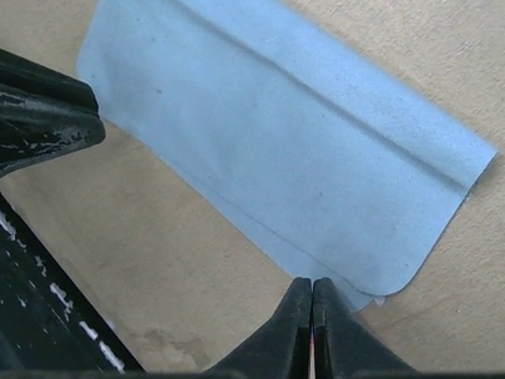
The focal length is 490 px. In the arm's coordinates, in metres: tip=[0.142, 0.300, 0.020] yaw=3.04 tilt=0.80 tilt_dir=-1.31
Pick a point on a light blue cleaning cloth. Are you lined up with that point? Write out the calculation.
Light blue cleaning cloth: at (337, 167)
Where the gripper would land if lowered vertically: (323, 279)
Error right in the picture ≈ 0.005 m
Error up in the picture ≈ 0.037 m
Picture right, in the arm's axes = (cos(yaw), sin(yaw)) = (cos(3.04), sin(3.04)) = (-0.995, 0.101)
Picture up, in the arm's axes = (-sin(yaw), cos(yaw)) = (-0.101, -0.995)
Move = error right · picture right + error up · picture up = 0.005 · (-0.995, 0.101) + 0.037 · (-0.101, -0.995) = (-0.009, -0.036) m
Goal = tip + move = (0.142, 0.300) + (-0.009, -0.036) = (0.133, 0.264) m
Length of the move = √((-0.009)² + (-0.036)²) = 0.037 m
Lined up (within 0.02 m)? 0.037 ≥ 0.02, so no
